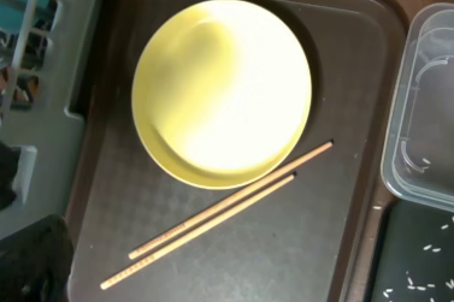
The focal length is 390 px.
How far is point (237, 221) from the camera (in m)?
0.385
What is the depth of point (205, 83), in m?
0.407
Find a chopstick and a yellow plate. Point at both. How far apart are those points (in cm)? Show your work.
Chopstick: at (199, 218), depth ≈ 39.6 cm
Yellow plate: at (220, 89), depth ≈ 40.2 cm
Difference across the image ≈ 13.3 cm
Depth difference = 40.2 − 39.6 = 0.6 cm
Distance = √(difference across the image² + depth difference²) = √(13.3² + 0.6²) = 13.3 cm
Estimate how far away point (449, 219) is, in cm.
33.7
